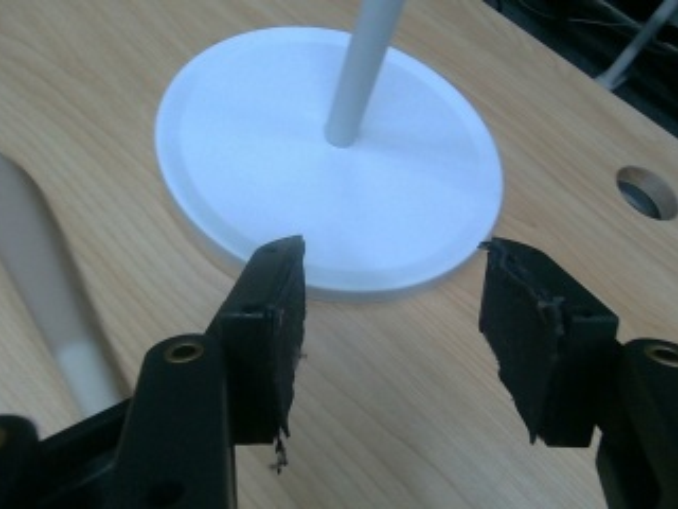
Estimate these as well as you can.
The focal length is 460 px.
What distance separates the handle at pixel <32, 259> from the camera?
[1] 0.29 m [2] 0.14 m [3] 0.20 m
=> 3
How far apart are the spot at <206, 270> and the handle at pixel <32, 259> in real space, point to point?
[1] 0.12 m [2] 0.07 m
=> 2
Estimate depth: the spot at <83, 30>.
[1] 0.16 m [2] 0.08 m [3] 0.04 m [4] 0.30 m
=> 4
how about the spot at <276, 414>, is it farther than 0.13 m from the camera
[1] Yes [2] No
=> 2
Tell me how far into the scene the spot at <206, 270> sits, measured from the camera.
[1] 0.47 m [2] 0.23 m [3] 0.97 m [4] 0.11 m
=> 2
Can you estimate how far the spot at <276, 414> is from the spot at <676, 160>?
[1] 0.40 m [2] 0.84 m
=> 1
